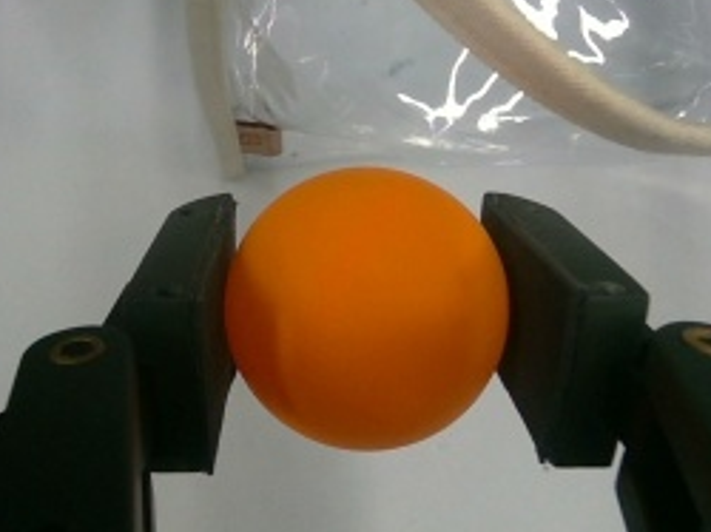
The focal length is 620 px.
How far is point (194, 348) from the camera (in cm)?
7.7
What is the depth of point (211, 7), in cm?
15.5
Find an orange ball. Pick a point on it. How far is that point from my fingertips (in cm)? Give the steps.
Where the fingertips would meet: at (363, 294), depth ≈ 11.2 cm
Orange ball: at (368, 288), depth ≈ 8.4 cm
Forward = object depth − fingertip depth = 8.4 − 11.2 = -2.8 cm
Right of the fingertips ≈ -0.2 cm
Down from the fingertips ≈ -0.2 cm
Straight-line distance = √(forward² + right² + down²) = √((-2.8)² + (-0.2)² + (-0.2)²) = 2.8 cm
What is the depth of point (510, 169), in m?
0.28
